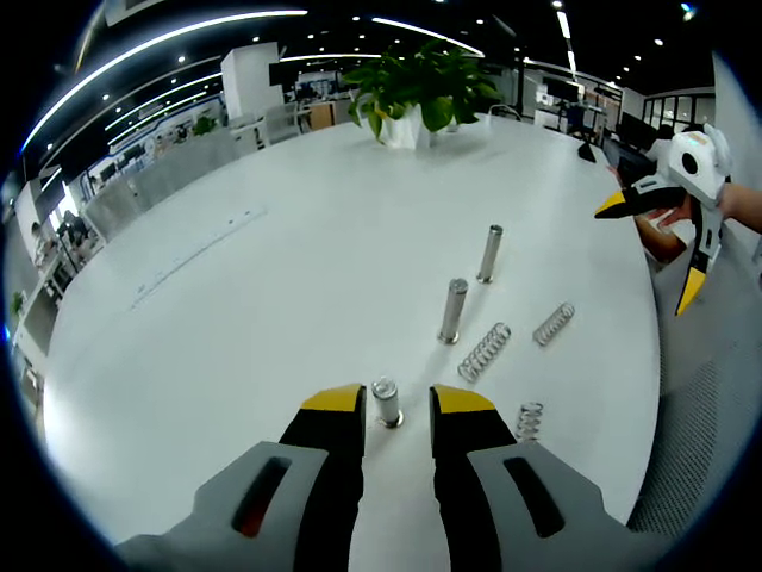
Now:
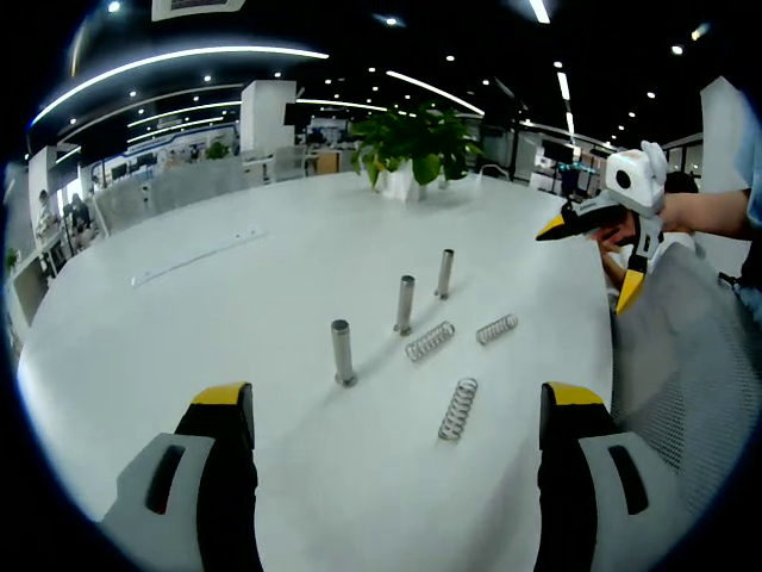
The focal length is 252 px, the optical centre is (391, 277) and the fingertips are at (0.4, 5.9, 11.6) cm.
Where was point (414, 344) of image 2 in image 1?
[468, 363]
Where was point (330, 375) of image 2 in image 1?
[369, 415]
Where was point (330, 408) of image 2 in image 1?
[378, 456]
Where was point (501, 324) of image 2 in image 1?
[558, 318]
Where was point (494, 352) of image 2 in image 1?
[553, 353]
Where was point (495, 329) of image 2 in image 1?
[553, 324]
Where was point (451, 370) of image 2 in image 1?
[511, 384]
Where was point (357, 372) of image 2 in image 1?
[402, 408]
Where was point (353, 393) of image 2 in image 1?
[400, 436]
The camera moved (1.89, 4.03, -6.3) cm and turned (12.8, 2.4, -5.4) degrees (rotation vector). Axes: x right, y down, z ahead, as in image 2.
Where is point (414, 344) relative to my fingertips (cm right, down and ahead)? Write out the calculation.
Match in image 1: (468, 363)
Lens distortion: small
Without the rotation = (468, 363) rotated by (-12.8, -2.4, 5.4) degrees = (453, 438)
Shift in y = 438 − 344 = 94 px
Pixels from centre = 438 − 277 = 161 px
Depth = (focal length × move down − pixels from centre × move ahead) ÷ shift = (252 × 4.03 − 161 × (-6.3)) ÷ 94 = (1015.56 − (-1014.3)) ÷ 94 = 2029.86 ÷ 94 = 21.6 cm
Right of the camera ≈ 2.1 cm
Down from the camera ≈ 5.9 cm
From the fingertips = (right, down, depth) − fingertips = (2.1, 5.9, 21.6) − (0.4, 5.9, 11.6) = (1.7, 0.0, 10.0) cm
Between the fingers? no
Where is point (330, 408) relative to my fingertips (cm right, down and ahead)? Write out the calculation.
Match in image 1: (378, 456)
Lens distortion: too large to triangulate
Depth by eye ≈ 16.1 cm
Right of the camera ≈ -4.4 cm
Down from the camera ≈ 9.4 cm
From the fingertips = (right, down, depth) − fingertips = (-4.4, 9.4, 16.1) − (0.4, 5.9, 11.6) = (-4.8, 3.5, 4.5) cm
Between the fingers? no
